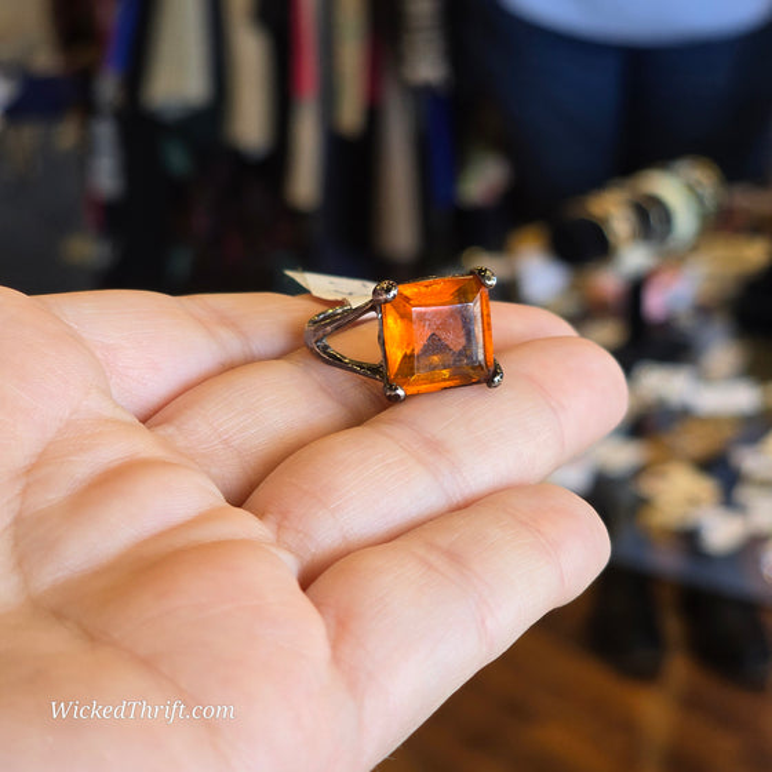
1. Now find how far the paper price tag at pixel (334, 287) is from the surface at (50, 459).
Close to 6.3 cm.
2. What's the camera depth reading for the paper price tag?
That's 23.9 cm.
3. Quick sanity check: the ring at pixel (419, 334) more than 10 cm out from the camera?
Yes
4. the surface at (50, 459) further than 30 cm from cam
No
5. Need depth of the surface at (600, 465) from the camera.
About 31.5 cm from the camera.
